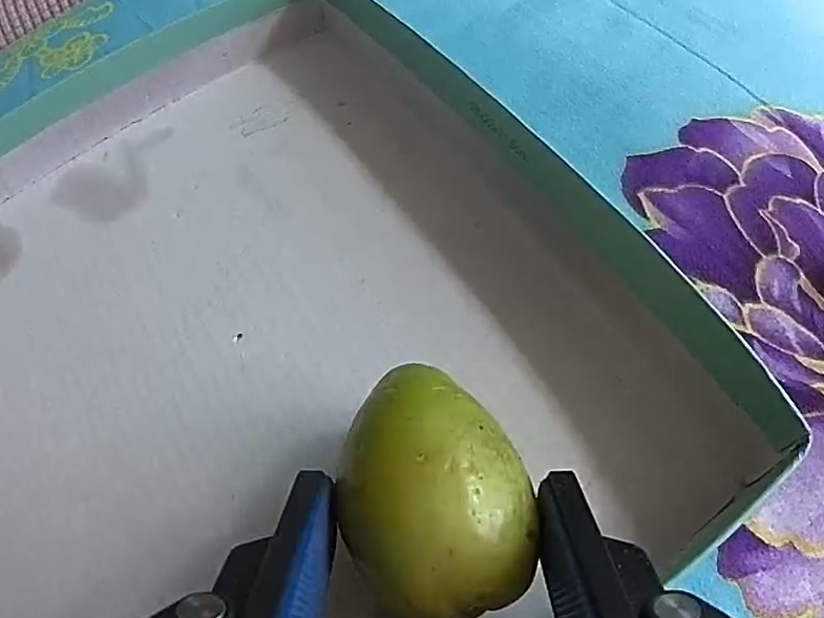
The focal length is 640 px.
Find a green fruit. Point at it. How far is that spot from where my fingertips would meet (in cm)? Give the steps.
Where the fingertips would meet: at (434, 502), depth ≈ 12.9 cm
Green fruit: at (435, 486), depth ≈ 10.8 cm
Forward = object depth − fingertip depth = 10.8 − 12.9 = -2.1 cm
Right of the fingertips ≈ 0.0 cm
Down from the fingertips ≈ -0.9 cm
Distance = √(forward² + right² + down²) = √((-2.1)² + 0.0² + (-0.9)²) = 2.3 cm
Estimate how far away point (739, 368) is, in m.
0.129
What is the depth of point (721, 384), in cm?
13.6
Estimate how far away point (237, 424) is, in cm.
15.6
